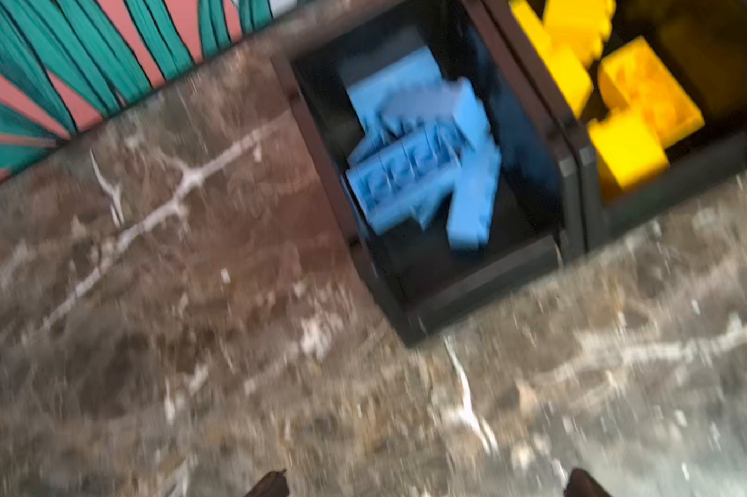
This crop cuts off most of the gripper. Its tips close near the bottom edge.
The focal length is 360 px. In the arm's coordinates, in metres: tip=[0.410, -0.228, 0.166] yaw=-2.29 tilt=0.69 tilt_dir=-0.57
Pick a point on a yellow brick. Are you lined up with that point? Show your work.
Yellow brick: at (631, 155)
Where the gripper would land if lowered vertically: (447, 417)
Gap right in the picture ≈ 0.117 m
Gap up in the picture ≈ 0.147 m
Picture right, in the arm's axes = (cos(yaw), sin(yaw)) = (cos(-2.29), sin(-2.29)) = (-0.659, -0.752)
Picture up, in the arm's axes = (-sin(yaw), cos(yaw)) = (0.752, -0.659)
Move = gap right × picture right + gap up × picture up = 0.117 × (-0.659, -0.752) + 0.147 × (0.752, -0.659) = (0.033, -0.185) m
New position = tip + move = (0.410, -0.228) + (0.033, -0.185) = (0.443, -0.413) m
Length of the move = √(0.033² + (-0.185)²) = 0.188 m
Lined up (within 0.02 m)? 0.188 ≥ 0.02, so no
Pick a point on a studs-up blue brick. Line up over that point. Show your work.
Studs-up blue brick: at (471, 212)
Where the gripper would land if lowered vertically: (447, 417)
Gap right in the picture ≈ 0.019 m
Gap up in the picture ≈ 0.119 m
Picture right, in the arm's axes = (cos(yaw), sin(yaw)) = (cos(-2.29), sin(-2.29)) = (-0.659, -0.752)
Picture up, in the arm's axes = (-sin(yaw), cos(yaw)) = (0.752, -0.659)
Move = gap right × picture right + gap up × picture up = 0.019 × (-0.659, -0.752) + 0.119 × (0.752, -0.659) = (0.077, -0.093) m
New position = tip + move = (0.410, -0.228) + (0.077, -0.093) = (0.487, -0.321) m
Length of the move = √(0.077² + (-0.093)²) = 0.121 m
Already lined up (within 0.02 m)? 0.121 ≥ 0.02, so no
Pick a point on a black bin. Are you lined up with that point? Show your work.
Black bin: at (360, 47)
Where the gripper would land if lowered vertically: (447, 417)
Gap right in the picture ≈ -0.046 m
Gap up in the picture ≈ 0.212 m
Picture right, in the arm's axes = (cos(yaw), sin(yaw)) = (cos(-2.29), sin(-2.29)) = (-0.659, -0.752)
Picture up, in the arm's axes = (-sin(yaw), cos(yaw)) = (0.752, -0.659)
Move = gap right × picture right + gap up × picture up = -0.046 × (-0.659, -0.752) + 0.212 × (0.752, -0.659) = (0.190, -0.105) m
New position = tip + move = (0.410, -0.228) + (0.190, -0.105) = (0.600, -0.333) m
Length of the move = √(0.190² + (-0.105)²) = 0.217 m
Lined up (within 0.02 m)? 0.217 ≥ 0.02, so no
